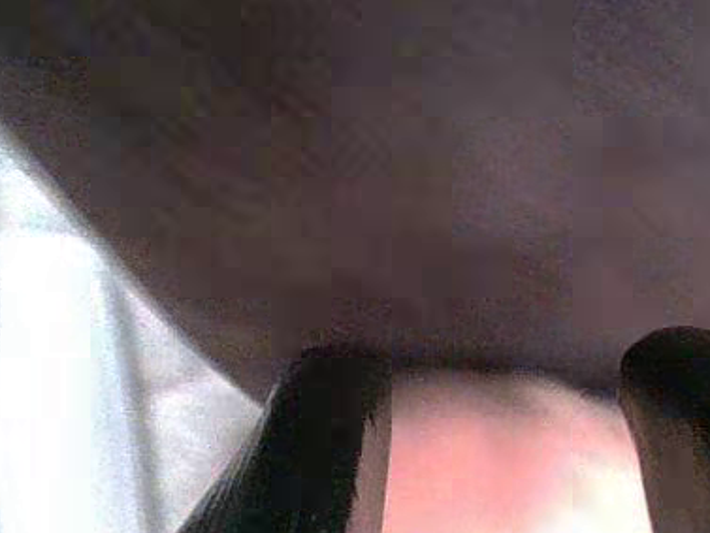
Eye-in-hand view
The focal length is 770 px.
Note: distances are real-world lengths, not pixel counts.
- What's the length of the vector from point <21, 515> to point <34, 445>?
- Around 3.6 cm
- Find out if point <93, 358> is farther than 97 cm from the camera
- No
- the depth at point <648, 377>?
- Around 8.9 cm
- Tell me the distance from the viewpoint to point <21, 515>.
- Around 40.0 cm
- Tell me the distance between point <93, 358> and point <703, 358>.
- Around 41.0 cm
